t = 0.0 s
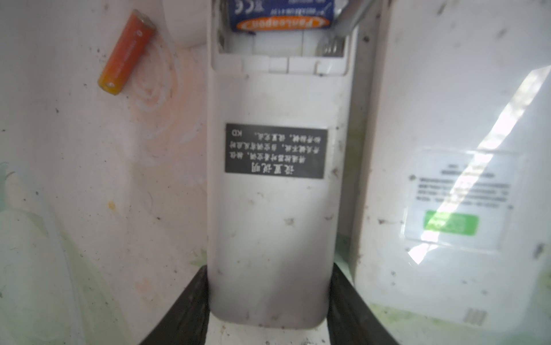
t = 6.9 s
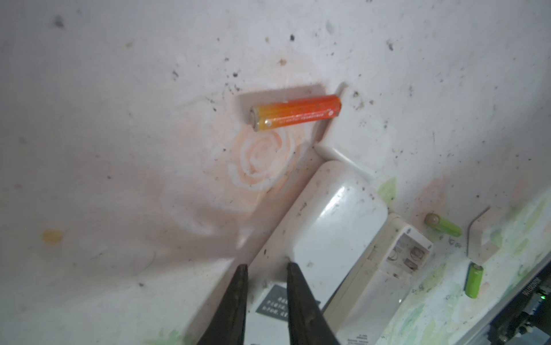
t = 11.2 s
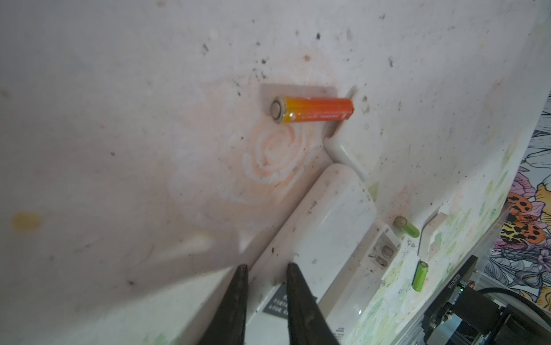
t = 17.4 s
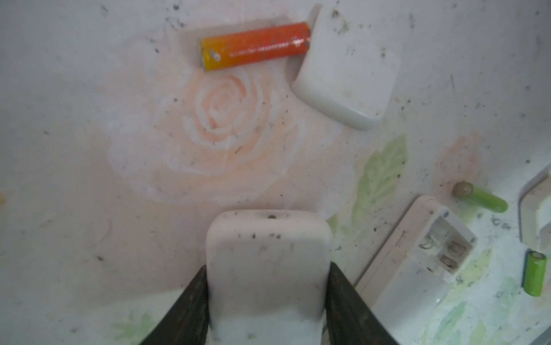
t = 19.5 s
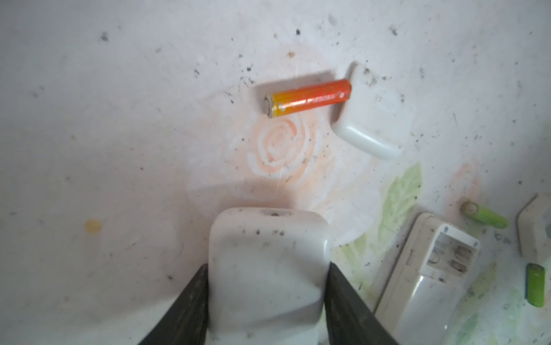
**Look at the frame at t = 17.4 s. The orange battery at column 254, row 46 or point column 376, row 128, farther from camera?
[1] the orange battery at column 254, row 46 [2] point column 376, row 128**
2

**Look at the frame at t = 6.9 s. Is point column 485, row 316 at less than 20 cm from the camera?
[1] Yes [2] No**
2

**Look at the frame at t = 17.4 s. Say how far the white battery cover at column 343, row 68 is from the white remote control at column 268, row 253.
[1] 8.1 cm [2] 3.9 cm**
1

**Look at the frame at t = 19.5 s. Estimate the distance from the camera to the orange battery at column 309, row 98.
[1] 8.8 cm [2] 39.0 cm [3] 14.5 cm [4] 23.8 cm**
1

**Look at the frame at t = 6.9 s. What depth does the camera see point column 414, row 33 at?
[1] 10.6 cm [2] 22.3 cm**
1

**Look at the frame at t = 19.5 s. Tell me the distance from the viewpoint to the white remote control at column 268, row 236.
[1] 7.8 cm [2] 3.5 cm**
1

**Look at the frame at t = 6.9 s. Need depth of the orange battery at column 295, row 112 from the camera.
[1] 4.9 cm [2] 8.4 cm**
2

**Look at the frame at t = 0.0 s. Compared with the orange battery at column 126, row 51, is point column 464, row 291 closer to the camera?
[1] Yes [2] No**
1

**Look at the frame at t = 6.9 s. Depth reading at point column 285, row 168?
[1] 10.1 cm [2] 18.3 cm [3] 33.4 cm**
1

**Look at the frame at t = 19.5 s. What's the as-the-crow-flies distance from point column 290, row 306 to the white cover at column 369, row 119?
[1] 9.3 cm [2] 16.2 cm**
1

